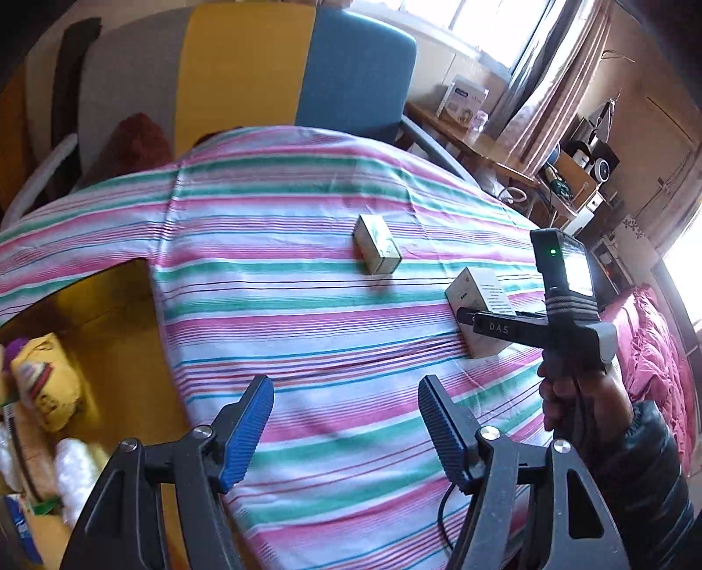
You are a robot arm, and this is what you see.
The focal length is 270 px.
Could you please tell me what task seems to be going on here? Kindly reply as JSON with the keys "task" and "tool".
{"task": "picking up or moving a small box on a striped cloth", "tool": "hand-held gripper"}
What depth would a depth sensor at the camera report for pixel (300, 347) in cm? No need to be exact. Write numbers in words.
twenty-three centimetres
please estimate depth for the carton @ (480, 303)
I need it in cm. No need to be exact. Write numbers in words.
twenty-seven centimetres
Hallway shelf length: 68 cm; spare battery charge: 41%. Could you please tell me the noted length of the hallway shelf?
68 cm
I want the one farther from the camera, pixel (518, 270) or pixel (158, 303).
pixel (518, 270)
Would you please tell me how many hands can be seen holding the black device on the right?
One hand is holding the black device.
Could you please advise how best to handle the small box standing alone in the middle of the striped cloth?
Grip its sides gently, without crushing it.
